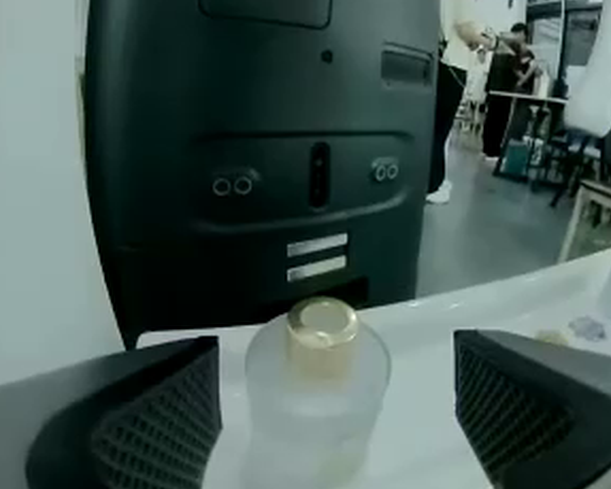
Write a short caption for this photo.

A gripper reaches around a frosted container with a gold top, with a large dark machine behind it.

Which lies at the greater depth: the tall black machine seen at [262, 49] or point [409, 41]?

point [409, 41]

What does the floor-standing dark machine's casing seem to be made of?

Dark plastic

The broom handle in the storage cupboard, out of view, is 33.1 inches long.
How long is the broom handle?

33.1 inches

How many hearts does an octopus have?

An octopus has three hearts.

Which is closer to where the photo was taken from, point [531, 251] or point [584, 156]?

point [531, 251]

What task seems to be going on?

Gripping a bottle

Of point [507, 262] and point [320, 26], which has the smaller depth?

point [320, 26]

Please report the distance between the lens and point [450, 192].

213 centimetres

